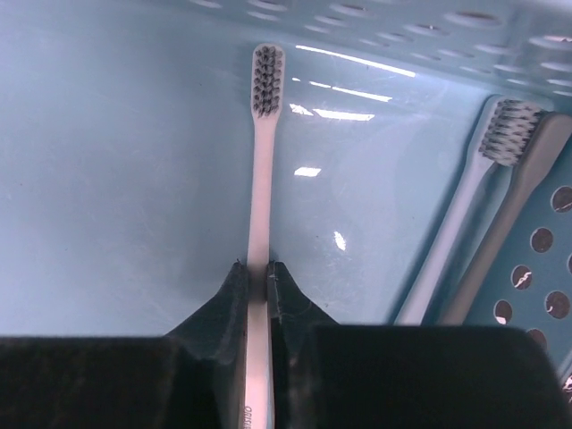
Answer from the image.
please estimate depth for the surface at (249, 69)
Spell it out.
Twelve centimetres
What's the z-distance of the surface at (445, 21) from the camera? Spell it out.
Seven centimetres
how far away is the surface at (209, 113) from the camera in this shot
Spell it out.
Thirteen centimetres
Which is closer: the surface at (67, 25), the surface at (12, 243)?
The surface at (67, 25)
